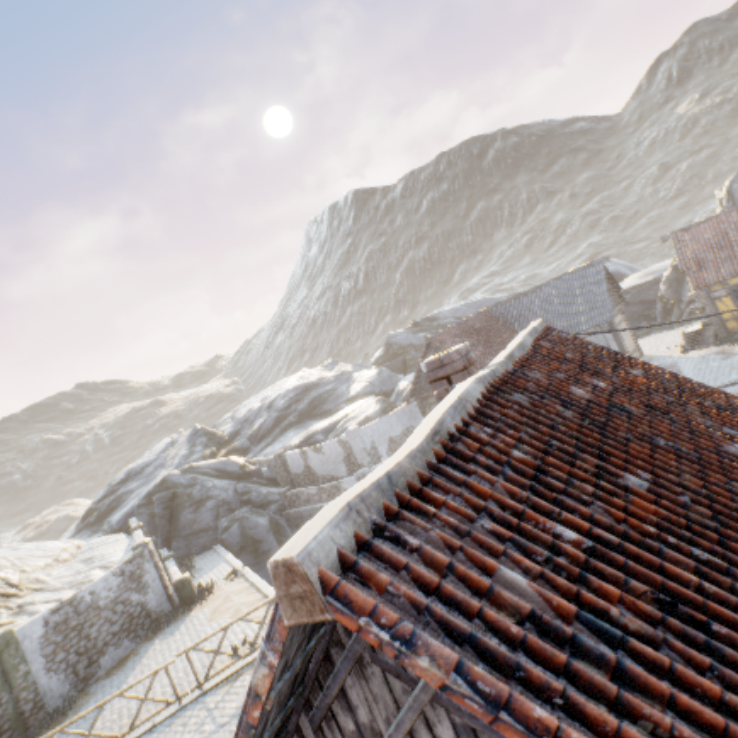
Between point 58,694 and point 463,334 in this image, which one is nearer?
point 58,694

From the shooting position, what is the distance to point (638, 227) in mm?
78285

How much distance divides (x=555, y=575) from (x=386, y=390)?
40.2 meters

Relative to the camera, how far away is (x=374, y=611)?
8.24ft

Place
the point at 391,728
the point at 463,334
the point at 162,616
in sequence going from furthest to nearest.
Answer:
the point at 463,334 > the point at 162,616 > the point at 391,728

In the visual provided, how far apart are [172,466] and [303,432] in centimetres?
930

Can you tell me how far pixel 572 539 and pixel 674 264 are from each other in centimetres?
3890

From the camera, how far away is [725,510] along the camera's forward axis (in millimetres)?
4603

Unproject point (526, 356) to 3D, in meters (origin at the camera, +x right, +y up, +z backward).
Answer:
(2.02, 0.18, -7.23)

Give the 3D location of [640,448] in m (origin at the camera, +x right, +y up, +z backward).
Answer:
(2.50, -0.72, -5.30)

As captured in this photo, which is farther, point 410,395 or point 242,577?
point 410,395

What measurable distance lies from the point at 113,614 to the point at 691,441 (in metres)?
21.1

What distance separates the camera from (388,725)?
346 centimetres

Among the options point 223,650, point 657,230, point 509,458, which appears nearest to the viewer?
point 509,458

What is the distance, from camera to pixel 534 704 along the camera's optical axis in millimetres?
2324

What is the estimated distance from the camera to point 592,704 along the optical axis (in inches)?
95.3

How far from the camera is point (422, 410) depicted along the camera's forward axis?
104 ft

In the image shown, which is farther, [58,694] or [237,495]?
[237,495]

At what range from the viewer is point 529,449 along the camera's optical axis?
15.0ft

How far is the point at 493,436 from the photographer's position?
4.65 m

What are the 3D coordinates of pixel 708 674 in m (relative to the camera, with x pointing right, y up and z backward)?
(1.65, -1.49, -2.87)

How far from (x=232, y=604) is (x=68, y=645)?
5622mm

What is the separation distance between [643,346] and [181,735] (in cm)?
3191
